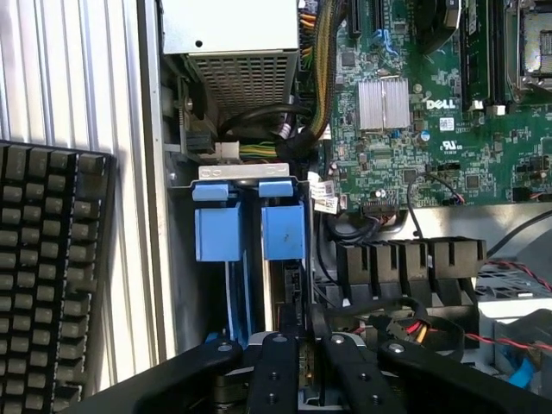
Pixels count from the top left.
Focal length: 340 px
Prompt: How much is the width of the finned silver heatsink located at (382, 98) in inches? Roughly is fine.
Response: Around 2 inches, I'd say.

